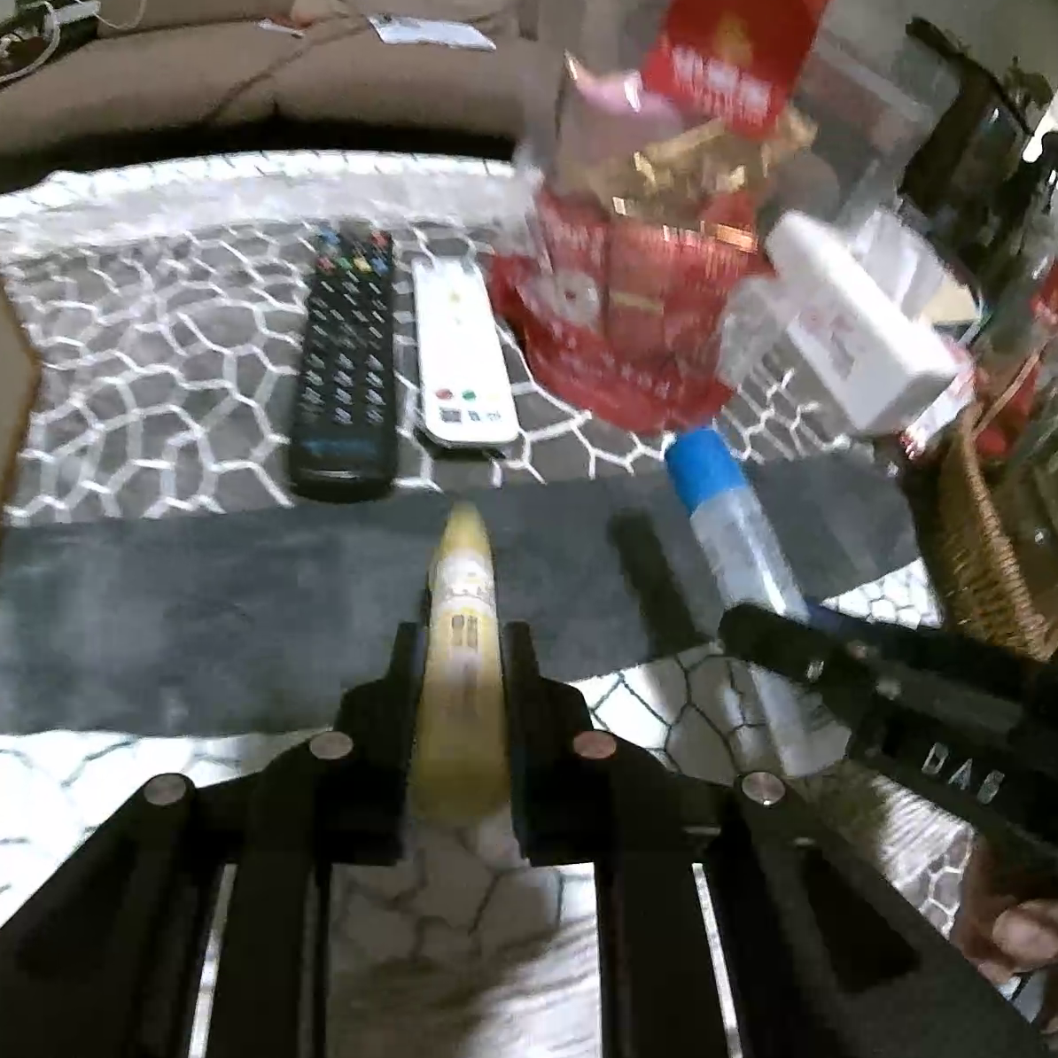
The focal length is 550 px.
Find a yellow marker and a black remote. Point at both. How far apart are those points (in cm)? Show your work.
Yellow marker: pixel (460, 738), depth ≈ 9.4 cm
Black remote: pixel (342, 455), depth ≈ 20.7 cm
Offset in the image plane ≈ 7.7 cm
Depth offset = 20.7 − 9.4 = 11.3 cm
Straight-line distance = √(offset in the image plane² + depth offset²) = √(7.7² + 11.3²) = 13.7 cm
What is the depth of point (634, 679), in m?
0.197
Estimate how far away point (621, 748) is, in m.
0.078
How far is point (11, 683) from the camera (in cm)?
14.5
